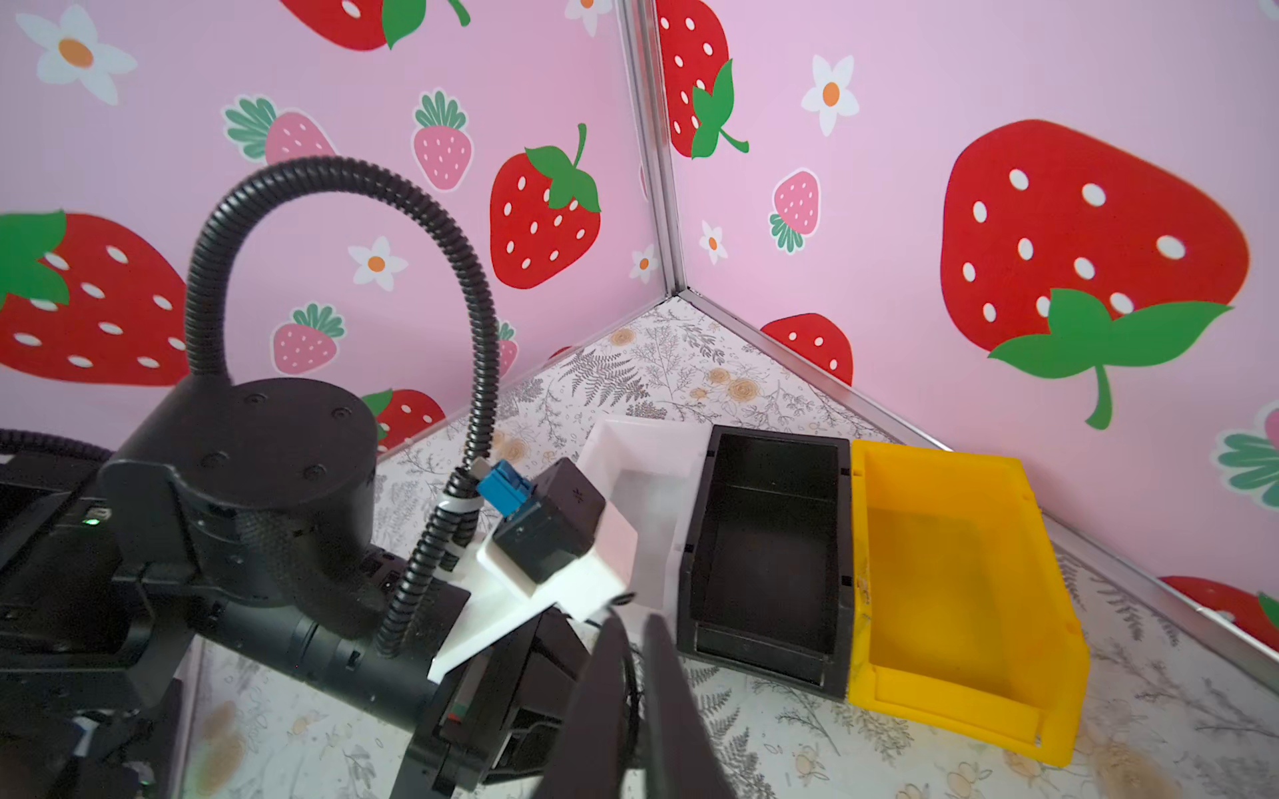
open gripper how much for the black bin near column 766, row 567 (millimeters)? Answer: 120 mm
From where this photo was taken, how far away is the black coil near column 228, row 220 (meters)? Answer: Somewhere near 0.127 m.
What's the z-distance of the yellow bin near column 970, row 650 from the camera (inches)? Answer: Somewhere near 13.1 in.
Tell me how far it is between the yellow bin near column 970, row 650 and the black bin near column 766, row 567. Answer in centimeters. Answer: My estimate is 15.2 cm.
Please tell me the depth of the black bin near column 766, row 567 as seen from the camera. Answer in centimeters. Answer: Estimated at 40.6 cm.
